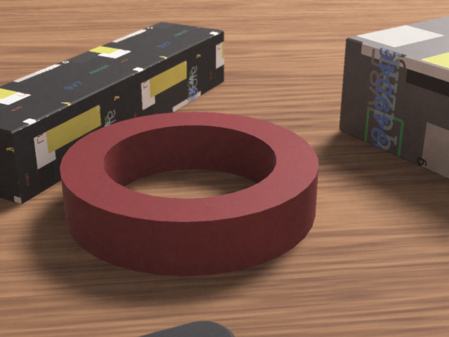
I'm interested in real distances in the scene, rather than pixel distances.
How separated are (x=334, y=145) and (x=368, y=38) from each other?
6.0 cm

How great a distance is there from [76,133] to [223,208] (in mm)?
110

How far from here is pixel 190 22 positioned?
62.6 centimetres

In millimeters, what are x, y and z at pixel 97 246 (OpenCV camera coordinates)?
(-50, 31, 276)

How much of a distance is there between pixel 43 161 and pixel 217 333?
0.466 feet

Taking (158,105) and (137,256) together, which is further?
(158,105)

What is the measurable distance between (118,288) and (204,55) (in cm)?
21.8

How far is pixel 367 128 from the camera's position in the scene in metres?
0.379

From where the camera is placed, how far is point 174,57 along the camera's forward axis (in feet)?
1.347

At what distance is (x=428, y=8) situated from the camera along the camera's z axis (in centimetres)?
67.4

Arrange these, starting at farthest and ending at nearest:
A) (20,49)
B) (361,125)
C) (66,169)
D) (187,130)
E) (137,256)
1. (20,49)
2. (361,125)
3. (187,130)
4. (66,169)
5. (137,256)

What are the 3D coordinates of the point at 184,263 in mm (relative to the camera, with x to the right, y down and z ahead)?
(-15, 36, 265)

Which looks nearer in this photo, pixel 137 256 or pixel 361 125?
pixel 137 256

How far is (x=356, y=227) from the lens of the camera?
0.301m

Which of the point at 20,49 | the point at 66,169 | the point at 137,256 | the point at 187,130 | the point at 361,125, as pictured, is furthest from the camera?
the point at 20,49

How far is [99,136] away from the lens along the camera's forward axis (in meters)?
0.329

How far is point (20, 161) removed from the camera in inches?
12.26

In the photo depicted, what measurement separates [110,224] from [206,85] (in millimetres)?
204

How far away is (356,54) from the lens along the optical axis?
0.372m

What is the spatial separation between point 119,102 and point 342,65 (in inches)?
7.98

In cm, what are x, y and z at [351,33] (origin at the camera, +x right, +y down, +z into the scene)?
(10.8, -11.4, 59.1)

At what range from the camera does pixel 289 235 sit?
0.921 feet
